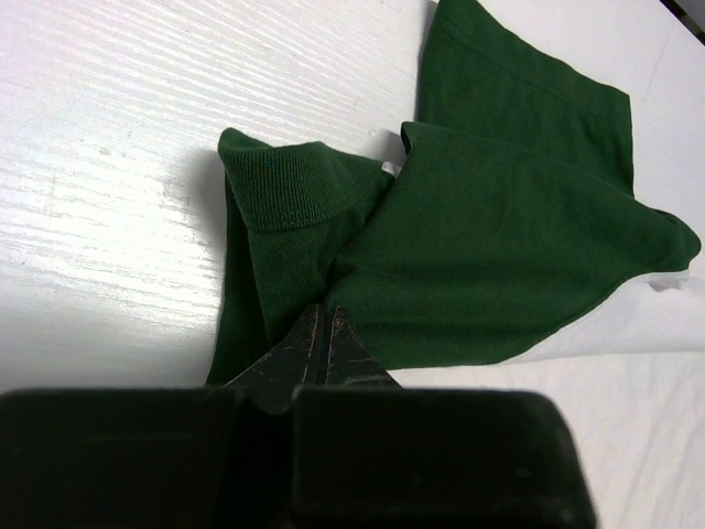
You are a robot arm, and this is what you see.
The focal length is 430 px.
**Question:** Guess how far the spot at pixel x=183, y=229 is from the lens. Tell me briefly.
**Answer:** The spot at pixel x=183, y=229 sits about 0.160 m away.

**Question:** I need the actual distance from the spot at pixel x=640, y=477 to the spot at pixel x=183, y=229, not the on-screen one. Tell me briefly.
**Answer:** Looks like 0.330 m.

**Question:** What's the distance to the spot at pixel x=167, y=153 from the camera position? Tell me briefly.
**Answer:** Approximately 0.159 m.

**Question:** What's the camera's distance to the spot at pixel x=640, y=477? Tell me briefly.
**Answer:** Its depth is about 0.290 m.

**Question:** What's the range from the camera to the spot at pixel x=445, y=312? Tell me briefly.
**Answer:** Looks like 0.202 m.

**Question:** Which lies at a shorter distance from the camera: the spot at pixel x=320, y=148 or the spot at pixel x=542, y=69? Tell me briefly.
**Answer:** It looks like the spot at pixel x=320, y=148 is nearer.

